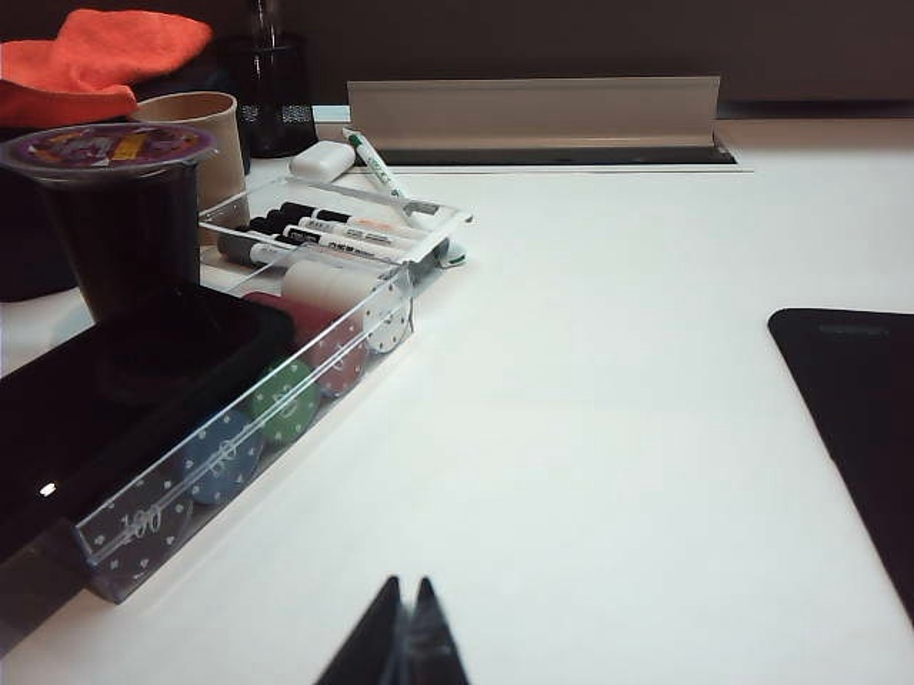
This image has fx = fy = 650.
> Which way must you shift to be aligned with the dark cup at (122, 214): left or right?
Left, no doubt.
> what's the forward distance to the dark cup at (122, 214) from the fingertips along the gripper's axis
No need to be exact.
Still 8 inches.
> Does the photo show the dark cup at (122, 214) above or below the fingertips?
In the photo, the dark cup at (122, 214) is above the fingertips.
